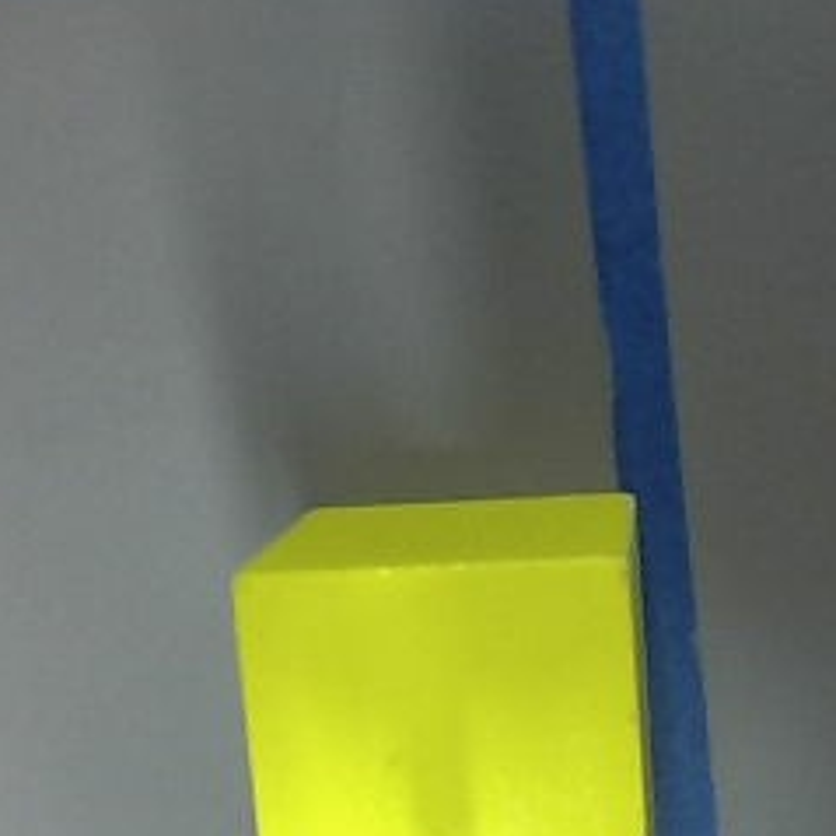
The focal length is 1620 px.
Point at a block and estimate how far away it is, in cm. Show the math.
Location: (438, 648)
Opposite edges: (249, 738), (640, 717)
Span in the image = √((640 − 249)² + (738 − 717)²) = 392 px
Real span ≈ 4.9 cm
Depth = focal length × real span / span in the image = 1620 × 4.9 / 392 = 20.3 cm
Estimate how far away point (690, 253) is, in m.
0.242
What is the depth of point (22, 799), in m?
0.256
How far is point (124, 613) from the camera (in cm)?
25.1
